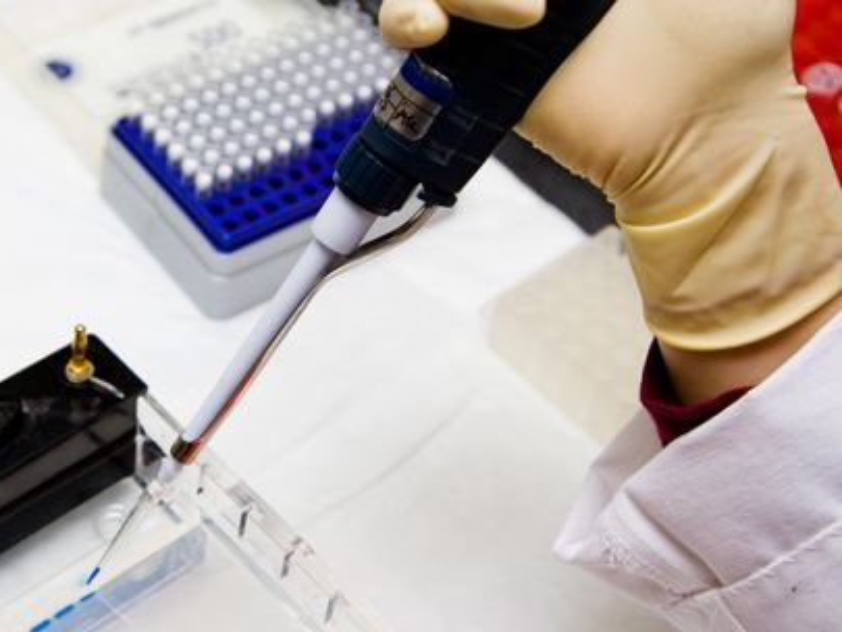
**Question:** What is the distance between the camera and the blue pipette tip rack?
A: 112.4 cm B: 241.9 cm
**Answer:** A

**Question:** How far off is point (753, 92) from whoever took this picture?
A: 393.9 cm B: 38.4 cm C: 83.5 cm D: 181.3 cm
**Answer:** C

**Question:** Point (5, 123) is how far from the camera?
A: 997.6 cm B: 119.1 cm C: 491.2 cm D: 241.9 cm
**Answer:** B

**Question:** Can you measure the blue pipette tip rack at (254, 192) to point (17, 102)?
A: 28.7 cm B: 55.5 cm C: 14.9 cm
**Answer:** C

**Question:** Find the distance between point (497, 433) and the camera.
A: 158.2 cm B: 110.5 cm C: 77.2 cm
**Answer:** B

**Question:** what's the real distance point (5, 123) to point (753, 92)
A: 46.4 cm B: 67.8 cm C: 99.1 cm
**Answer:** A

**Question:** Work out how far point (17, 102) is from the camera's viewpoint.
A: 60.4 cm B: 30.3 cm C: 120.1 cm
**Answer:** C

